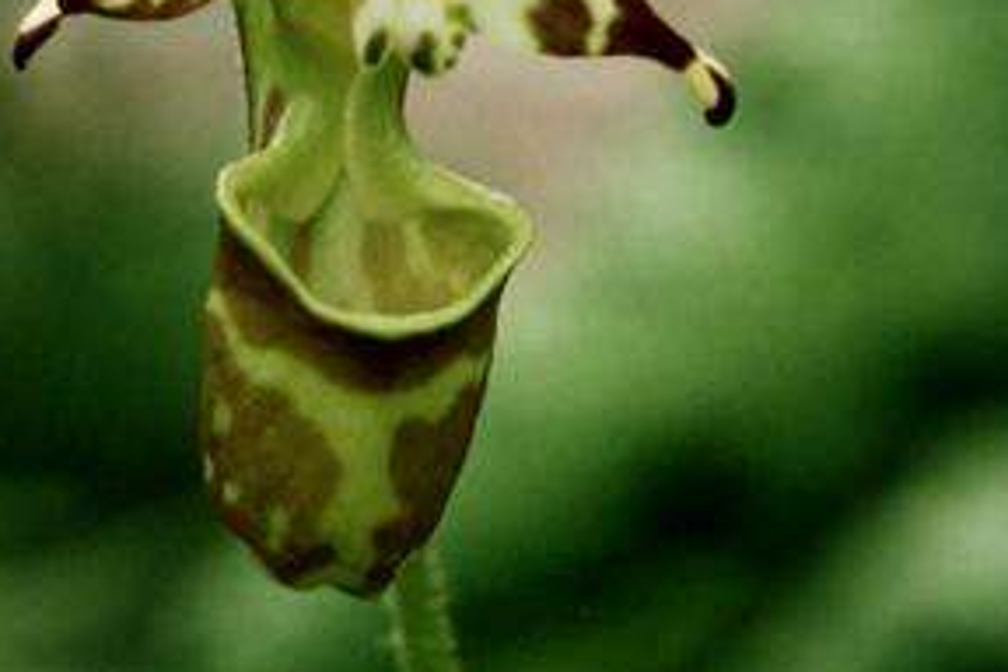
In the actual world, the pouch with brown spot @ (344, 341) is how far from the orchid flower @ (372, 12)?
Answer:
1.6 centimetres
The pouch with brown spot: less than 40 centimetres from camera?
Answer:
Yes
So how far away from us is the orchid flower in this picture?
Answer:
21.8 centimetres
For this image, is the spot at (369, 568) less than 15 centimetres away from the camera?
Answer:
No
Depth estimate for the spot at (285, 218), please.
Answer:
21.8 centimetres
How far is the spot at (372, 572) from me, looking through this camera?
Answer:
21.2 centimetres
